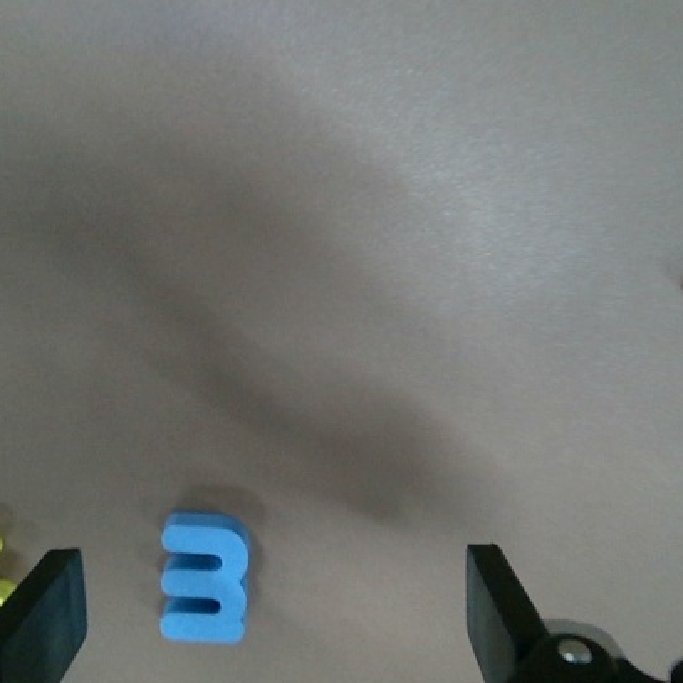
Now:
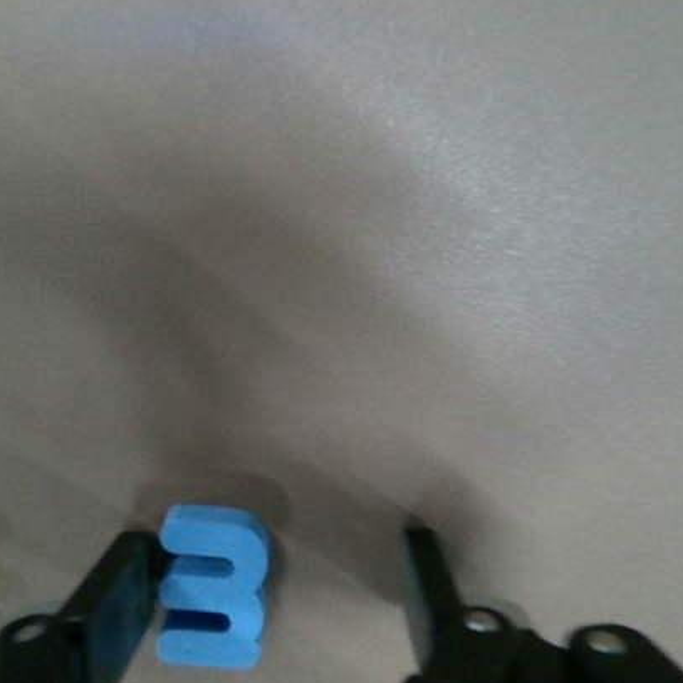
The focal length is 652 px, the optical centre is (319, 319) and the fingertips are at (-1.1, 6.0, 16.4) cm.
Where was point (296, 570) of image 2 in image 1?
[276, 561]
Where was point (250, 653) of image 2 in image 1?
[237, 630]
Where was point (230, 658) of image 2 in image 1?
[222, 634]
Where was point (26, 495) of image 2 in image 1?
[52, 507]
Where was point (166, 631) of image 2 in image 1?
[168, 614]
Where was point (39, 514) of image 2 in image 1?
[63, 521]
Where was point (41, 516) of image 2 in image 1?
[64, 522]
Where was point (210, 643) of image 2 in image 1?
[205, 623]
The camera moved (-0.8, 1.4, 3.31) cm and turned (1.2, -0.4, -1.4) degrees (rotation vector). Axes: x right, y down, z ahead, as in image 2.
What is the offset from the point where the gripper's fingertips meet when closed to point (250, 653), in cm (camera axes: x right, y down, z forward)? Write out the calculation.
In image 1: (237, 630)
Lens distortion: small
Without the rotation = (237, 630) rotated by (-1.2, 0.4, 1.4) degrees = (233, 645)
Parallax in x = 233 - 250 = -17 px
Pixels from centre = 233 - 319 = -86 px
Depth = (focal length * move right - pixels from centre * move ahead) / parallax = (652 * (-0.8) - (-86) * 3.31) / (-17) = (-521.6 - (-284.66)) / (-17) = -236.94 / (-17) = 13.9 cm
Right of the camera = (x - centre x) * depth / focal length = (250 - 319) * 13.9 / 652 = -1.5 cm
Down from the camera = (y - centre y) * depth / focal length = (653 - 319) * 13.9 / 652 = 7.1 cm
From the fingertips = (right, down, depth) - fingertips = (-1.5, 7.1, 13.9) - (-1.1, 6.0, 16.4) = (-0.4, 1.1, -2.5) cm
Between the fingers? maybe
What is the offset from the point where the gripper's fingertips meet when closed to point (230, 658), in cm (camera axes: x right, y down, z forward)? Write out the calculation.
In image 1: (222, 634)
Lens distortion: small, but the parallax is too slight for a reliable depth
Depth ≈ 14.5 cm
Right of the camera = (x - centre x) * depth / focal length = (230 - 319) * 14.5 / 652 = -2.0 cm
Down from the camera = (y - centre y) * depth / focal length = (658 - 319) * 14.5 / 652 = 7.5 cm
From the fingertips = (right, down, depth) - fingertips = (-2.0, 7.5, 14.5) - (-1.1, 6.0, 16.4) = (-0.9, 1.5, -1.9) cm
Between the fingers? maybe
